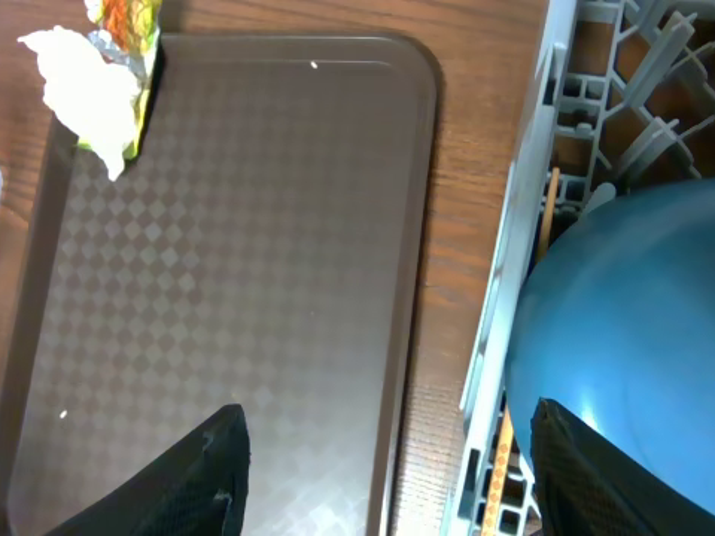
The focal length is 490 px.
> Estimate the camera's range to the spot at (224, 75). (in mm)
Depth: 376 millimeters.
> How far would I have to move to get from the spot at (615, 142) to the spot at (52, 420) in a straight line in mm?
About 442 millimeters.
> Work out how far the spot at (519, 130) is from the spot at (224, 75). (in mm)
The distance is about 227 millimeters.
> Who's closer to the camera, the spot at (321, 112) or the spot at (519, 130)?
It looks like the spot at (519, 130) is nearer.
